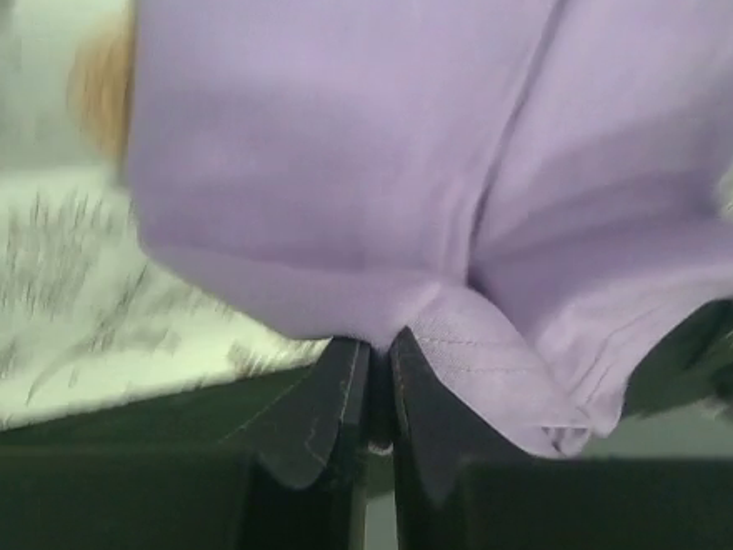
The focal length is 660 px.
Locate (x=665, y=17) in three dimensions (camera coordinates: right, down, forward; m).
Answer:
(0.100, -0.086, 0.212)

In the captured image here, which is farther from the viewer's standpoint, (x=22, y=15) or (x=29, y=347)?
(x=29, y=347)

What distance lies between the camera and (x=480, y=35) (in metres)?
0.189

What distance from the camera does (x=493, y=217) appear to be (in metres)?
0.233

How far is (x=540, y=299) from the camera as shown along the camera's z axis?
0.734 feet

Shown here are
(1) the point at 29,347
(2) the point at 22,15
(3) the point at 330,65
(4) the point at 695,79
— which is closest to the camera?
(2) the point at 22,15

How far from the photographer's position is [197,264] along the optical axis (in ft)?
0.639

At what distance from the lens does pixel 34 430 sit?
0.229 meters

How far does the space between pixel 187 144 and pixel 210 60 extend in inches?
0.91

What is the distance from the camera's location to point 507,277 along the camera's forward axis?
0.771 ft

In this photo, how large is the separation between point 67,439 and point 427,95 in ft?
0.572

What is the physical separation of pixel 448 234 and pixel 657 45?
0.315 ft

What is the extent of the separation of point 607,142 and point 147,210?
16.2 centimetres

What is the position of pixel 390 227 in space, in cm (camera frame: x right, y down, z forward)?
(0.8, -1.5, 21.1)

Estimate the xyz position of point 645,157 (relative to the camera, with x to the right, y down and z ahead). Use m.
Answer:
(0.109, -0.046, 0.251)

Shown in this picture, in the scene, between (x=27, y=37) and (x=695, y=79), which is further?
(x=695, y=79)

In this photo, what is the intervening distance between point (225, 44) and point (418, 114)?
62mm

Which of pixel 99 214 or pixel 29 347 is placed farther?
pixel 29 347

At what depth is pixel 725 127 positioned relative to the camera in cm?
26.1

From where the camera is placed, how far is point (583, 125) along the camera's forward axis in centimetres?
22.7

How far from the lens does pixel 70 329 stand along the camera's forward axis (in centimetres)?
20.7

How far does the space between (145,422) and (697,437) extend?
14.94 inches

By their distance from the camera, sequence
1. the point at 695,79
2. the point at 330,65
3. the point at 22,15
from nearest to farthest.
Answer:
the point at 22,15, the point at 330,65, the point at 695,79
